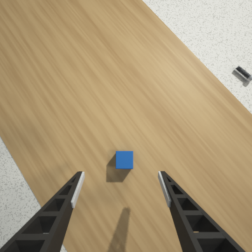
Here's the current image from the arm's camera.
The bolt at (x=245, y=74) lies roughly 0.20m from the fingertips.
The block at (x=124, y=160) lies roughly 0.03m from the fingertips.
